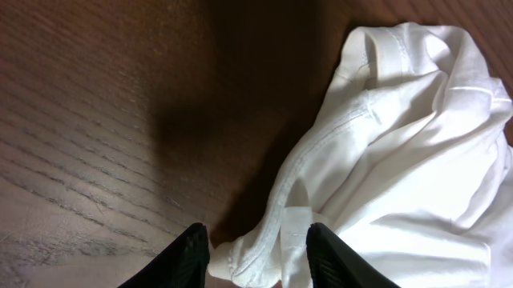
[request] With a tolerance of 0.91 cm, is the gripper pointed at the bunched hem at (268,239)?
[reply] no
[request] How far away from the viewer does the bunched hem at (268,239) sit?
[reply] approx. 12.1 cm
